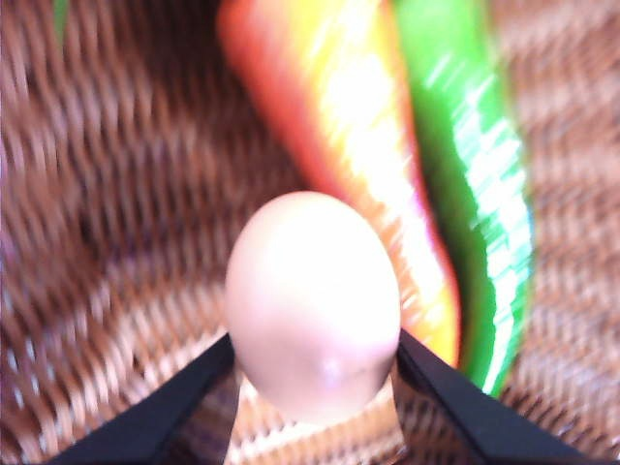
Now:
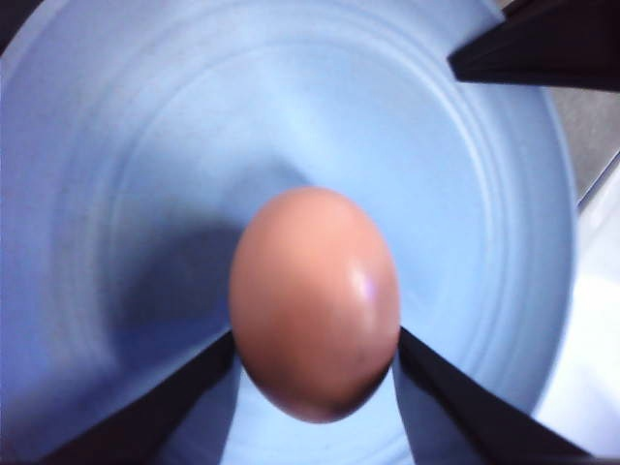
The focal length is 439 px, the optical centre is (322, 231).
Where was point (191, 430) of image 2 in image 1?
on the gripper
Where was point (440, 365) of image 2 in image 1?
on the gripper
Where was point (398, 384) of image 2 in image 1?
on the gripper
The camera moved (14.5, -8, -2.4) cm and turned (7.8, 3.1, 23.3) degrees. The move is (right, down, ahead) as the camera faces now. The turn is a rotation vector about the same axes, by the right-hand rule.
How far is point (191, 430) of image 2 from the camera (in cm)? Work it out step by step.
Same point in image 1: it moves with the camera, so can't triangulate
Estimated depth ≈ 8.5 cm
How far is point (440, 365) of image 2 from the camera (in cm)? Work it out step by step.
Same point in image 1: it moves with the camera, so can't triangulate
Estimated depth ≈ 10.0 cm
